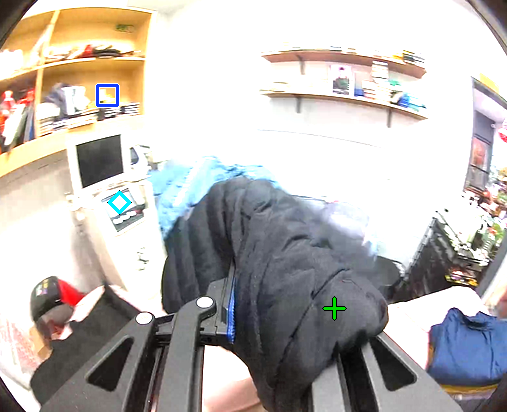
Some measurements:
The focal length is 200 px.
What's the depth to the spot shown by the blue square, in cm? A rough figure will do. 87 centimeters
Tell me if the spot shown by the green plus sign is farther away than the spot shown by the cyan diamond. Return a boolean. False
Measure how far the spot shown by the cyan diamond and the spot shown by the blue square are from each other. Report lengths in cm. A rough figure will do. 73 centimeters
